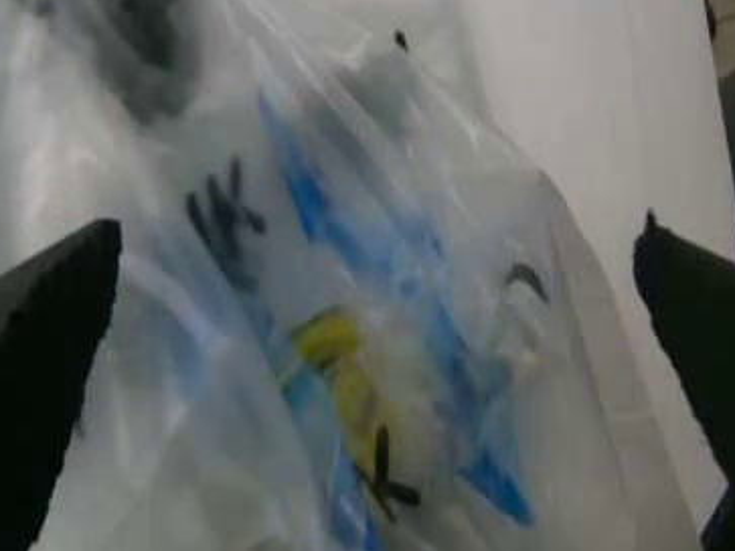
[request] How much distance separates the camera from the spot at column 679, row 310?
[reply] I'd estimate 4.3 inches.
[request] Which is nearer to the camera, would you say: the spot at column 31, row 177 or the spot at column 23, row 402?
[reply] That would be the spot at column 23, row 402.
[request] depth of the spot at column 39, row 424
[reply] Roughly 3.7 inches from the viewpoint.
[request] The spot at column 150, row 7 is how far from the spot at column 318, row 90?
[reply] Best guess: 3.6 inches.
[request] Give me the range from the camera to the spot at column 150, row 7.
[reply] Looks like 9.6 inches.
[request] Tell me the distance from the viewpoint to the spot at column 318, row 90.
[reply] Roughly 12.3 inches from the viewpoint.
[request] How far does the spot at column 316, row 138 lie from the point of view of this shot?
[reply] Estimated at 12.4 inches.
